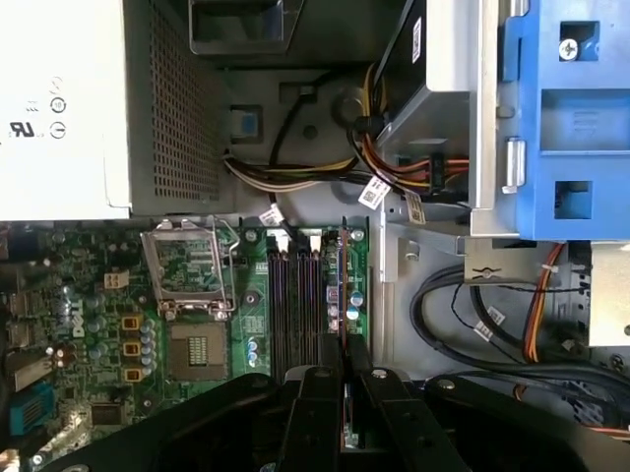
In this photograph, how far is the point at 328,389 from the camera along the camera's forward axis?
10.6 cm

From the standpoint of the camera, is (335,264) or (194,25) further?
(335,264)

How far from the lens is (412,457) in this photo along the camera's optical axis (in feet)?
0.241

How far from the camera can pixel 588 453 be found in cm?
7.6

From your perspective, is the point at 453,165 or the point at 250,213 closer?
the point at 453,165

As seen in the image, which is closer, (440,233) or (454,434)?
(454,434)

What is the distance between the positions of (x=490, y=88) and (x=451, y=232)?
0.174 ft

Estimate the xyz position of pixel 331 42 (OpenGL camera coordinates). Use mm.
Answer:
(9, 110, -215)

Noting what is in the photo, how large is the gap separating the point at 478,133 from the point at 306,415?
0.295 ft

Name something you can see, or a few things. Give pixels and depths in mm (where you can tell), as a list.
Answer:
- square metal socket (188, 260): 266 mm
- ram (342, 285)

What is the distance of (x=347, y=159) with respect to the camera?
269 millimetres

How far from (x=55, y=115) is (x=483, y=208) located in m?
0.135

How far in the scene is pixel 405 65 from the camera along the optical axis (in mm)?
147

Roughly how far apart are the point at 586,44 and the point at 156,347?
28.0 cm

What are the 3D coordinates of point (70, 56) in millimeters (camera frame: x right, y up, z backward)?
(-75, 56, -117)

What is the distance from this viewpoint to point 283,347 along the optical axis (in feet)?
0.870

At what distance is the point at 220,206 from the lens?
0.233 metres

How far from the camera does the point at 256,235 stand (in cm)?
26.4
